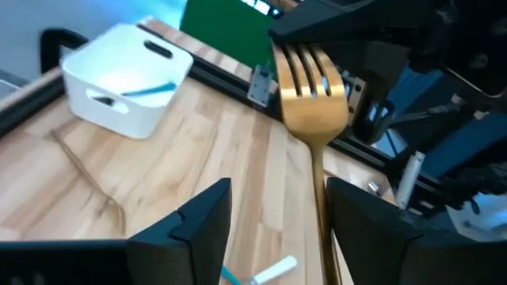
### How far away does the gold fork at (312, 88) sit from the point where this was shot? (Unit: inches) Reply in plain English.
It's 4 inches away.

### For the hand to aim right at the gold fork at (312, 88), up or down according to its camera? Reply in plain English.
It has to go up to point at the gold fork at (312, 88).

